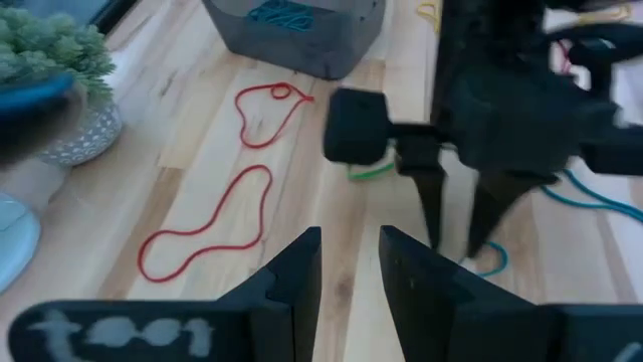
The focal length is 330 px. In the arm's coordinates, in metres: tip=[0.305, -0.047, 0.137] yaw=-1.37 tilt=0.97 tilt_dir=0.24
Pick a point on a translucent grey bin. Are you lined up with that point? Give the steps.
Translucent grey bin: pixel (308, 35)
Going straight down, the gripper lands at: (352, 332)
Error right in the image ≈ -0.030 m
Error up in the image ≈ 0.261 m
Image right, in the arm's axes = (cos(yaw), sin(yaw)) = (cos(-1.37), sin(-1.37)) = (0.199, -0.980)
Image up, in the arm's axes = (-sin(yaw), cos(yaw)) = (0.980, 0.199)
Move = error right × image right + error up × image up = -0.030 × (0.199, -0.980) + 0.261 × (0.980, 0.199) = (0.250, 0.081) m
Target = tip + move = (0.305, -0.047) + (0.250, 0.081) = (0.555, 0.034) m
Distance to move = √(0.250² + 0.081²) = 0.263 m
Lined up (within 0.02 m)? 0.263 ≥ 0.02, so no
